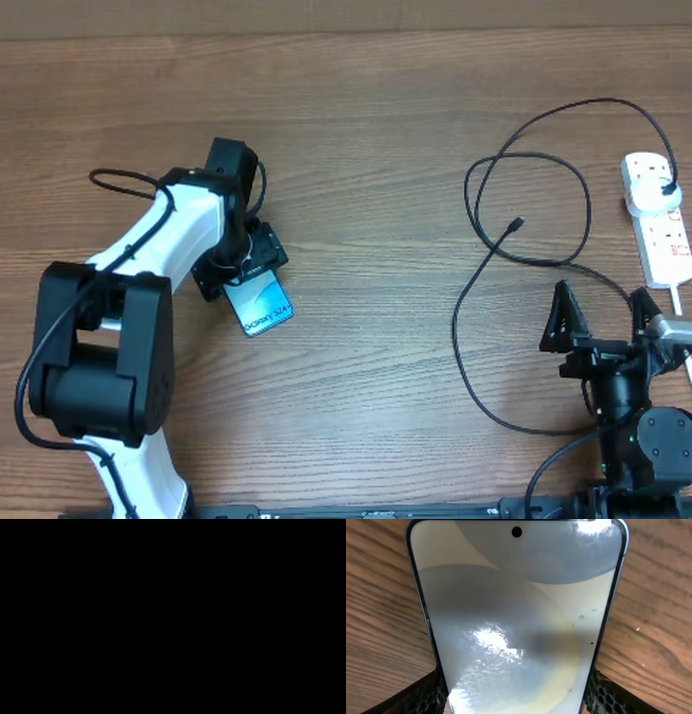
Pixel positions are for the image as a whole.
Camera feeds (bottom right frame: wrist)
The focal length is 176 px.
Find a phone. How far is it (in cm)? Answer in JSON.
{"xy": [514, 616], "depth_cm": 7.0}
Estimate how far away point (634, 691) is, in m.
0.107
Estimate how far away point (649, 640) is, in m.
0.090
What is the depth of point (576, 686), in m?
0.089
